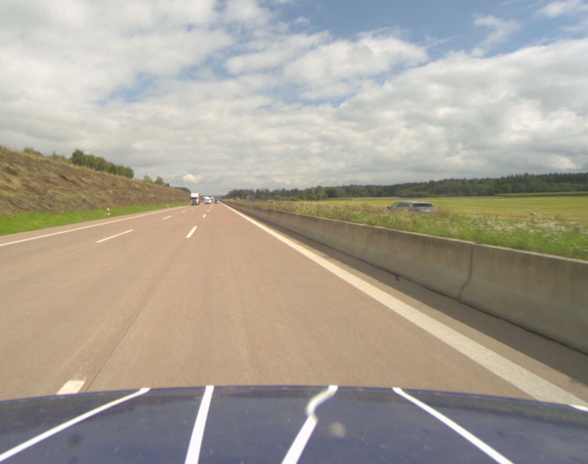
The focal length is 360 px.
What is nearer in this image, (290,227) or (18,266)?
(18,266)

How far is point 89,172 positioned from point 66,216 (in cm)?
4070

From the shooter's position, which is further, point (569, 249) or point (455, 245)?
point (455, 245)

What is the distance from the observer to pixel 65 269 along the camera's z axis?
27.3ft

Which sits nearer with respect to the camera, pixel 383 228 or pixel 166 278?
pixel 166 278

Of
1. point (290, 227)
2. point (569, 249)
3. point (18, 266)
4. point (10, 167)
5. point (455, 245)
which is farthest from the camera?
point (10, 167)

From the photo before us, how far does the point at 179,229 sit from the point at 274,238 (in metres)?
6.75

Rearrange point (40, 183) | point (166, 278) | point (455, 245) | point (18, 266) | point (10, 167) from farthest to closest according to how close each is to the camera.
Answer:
1. point (40, 183)
2. point (10, 167)
3. point (18, 266)
4. point (166, 278)
5. point (455, 245)

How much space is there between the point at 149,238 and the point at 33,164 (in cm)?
4117

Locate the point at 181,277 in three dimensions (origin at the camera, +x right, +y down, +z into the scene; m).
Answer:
(-2.49, 0.99, 7.63)

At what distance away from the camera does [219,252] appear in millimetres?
11334

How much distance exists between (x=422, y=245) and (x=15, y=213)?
3065cm

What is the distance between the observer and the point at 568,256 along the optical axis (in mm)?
5382

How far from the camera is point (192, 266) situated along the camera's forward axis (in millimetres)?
8944

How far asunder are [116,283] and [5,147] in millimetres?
50260

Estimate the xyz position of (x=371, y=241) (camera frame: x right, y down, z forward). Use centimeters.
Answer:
(161, 19, 903)

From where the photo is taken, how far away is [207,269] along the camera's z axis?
8517 millimetres

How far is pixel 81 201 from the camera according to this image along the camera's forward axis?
42897 millimetres

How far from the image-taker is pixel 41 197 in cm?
3272

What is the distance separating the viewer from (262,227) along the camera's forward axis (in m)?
20.4

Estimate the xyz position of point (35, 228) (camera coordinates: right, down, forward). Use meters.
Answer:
(-16.77, -0.12, 20.57)

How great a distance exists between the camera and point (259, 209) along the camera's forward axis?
31.1 metres

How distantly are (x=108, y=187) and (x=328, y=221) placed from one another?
63.7 metres
